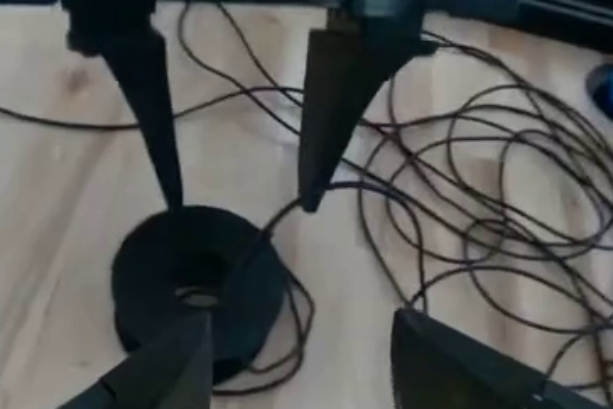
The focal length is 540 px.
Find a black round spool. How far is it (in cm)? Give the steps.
Position in the image: (198, 264)
Edge pixels: (116, 260), (275, 315)
Span in pixels = √((275 − 116)² + (315 − 260)²) = 168 px
Physical span ≈ 6.6 cm
Depth = focal length × physical span ÷ span in pixels = 540 × 6.6 ÷ 168 = 21.2 cm
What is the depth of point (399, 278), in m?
0.265
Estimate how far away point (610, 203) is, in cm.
30.8
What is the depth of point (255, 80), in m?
0.322
